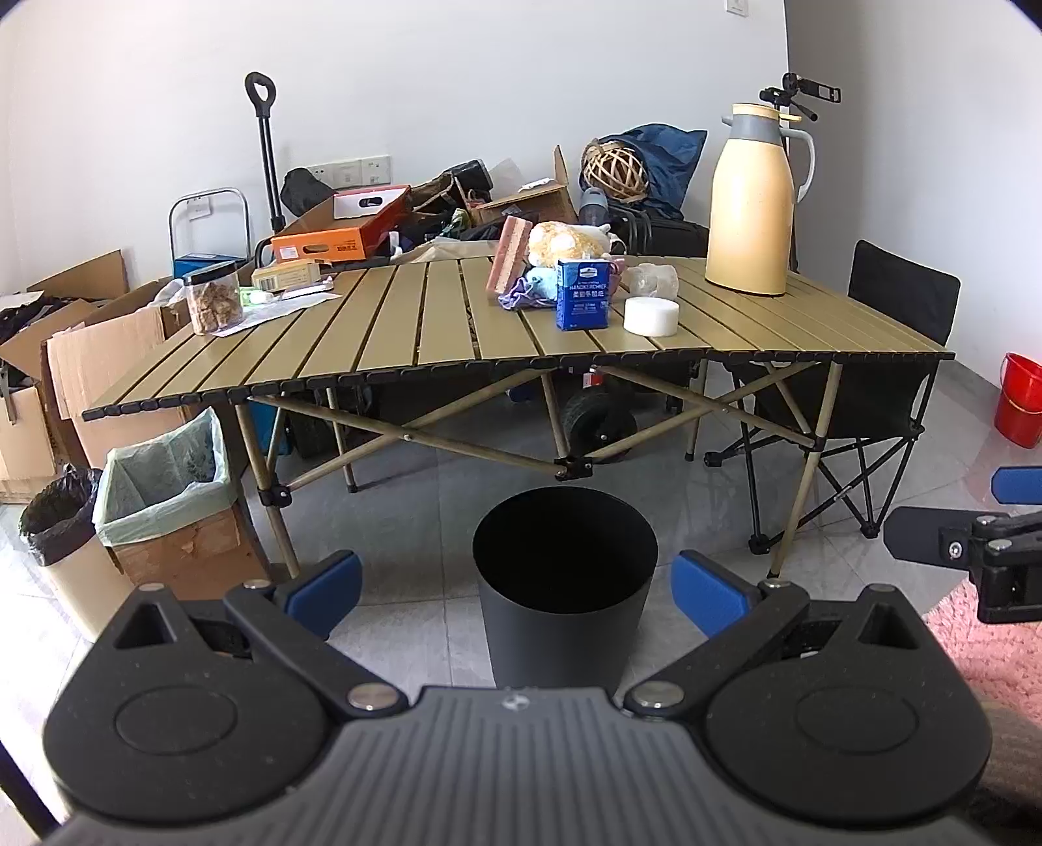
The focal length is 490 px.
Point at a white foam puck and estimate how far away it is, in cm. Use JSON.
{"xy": [649, 315], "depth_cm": 50.0}
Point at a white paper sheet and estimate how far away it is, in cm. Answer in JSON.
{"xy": [266, 312], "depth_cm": 66.2}
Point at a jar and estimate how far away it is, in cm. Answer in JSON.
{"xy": [211, 289], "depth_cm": 58.2}
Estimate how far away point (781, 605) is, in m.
0.083
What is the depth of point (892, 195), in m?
1.783
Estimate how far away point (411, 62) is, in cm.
111.8
